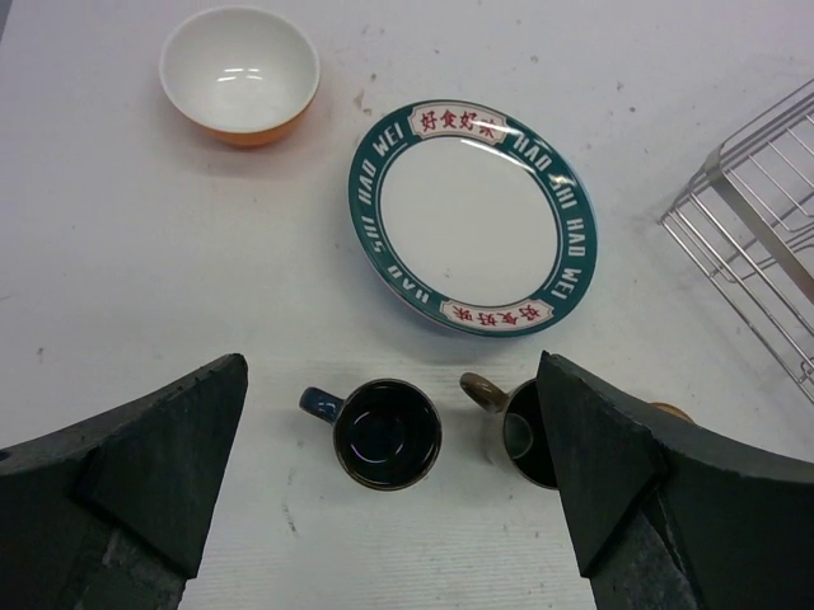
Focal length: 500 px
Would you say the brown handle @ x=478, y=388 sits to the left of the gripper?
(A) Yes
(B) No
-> B
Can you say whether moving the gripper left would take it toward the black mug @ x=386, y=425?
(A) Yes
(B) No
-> A
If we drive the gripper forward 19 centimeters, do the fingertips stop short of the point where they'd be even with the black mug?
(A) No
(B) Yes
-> A
